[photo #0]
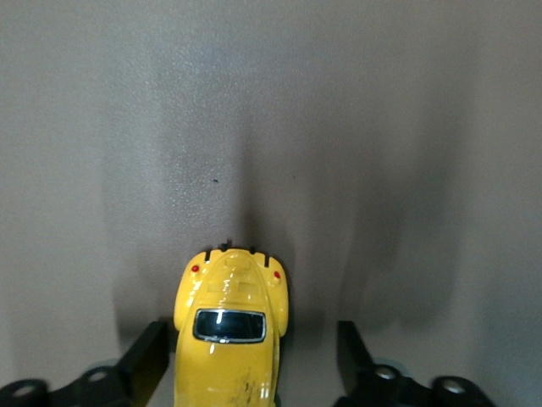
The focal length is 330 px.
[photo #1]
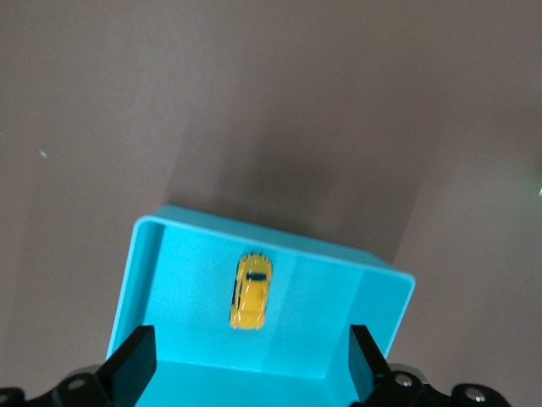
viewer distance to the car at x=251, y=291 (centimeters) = 40.6
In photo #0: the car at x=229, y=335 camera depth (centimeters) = 11.6
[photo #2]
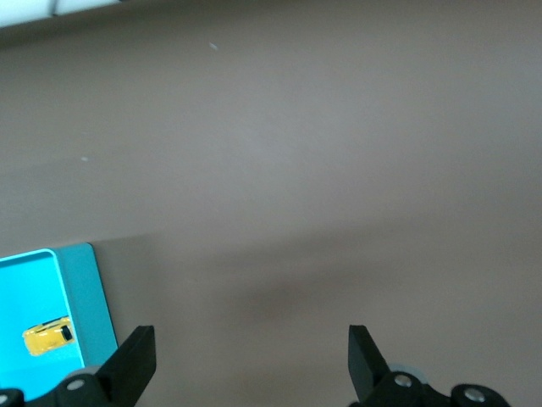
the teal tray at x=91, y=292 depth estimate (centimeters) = 52.4
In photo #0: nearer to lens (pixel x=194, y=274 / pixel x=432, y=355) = pixel x=194, y=274
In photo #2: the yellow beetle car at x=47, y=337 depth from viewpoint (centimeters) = 53.1
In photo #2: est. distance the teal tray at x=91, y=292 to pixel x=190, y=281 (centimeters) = 15.6
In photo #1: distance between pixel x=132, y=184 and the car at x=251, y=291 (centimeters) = 19.3
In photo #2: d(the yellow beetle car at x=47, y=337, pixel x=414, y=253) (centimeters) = 61.4
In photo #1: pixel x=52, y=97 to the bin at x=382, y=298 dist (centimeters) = 45.2
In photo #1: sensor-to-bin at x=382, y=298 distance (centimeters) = 41.8
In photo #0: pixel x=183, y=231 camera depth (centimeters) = 13.5
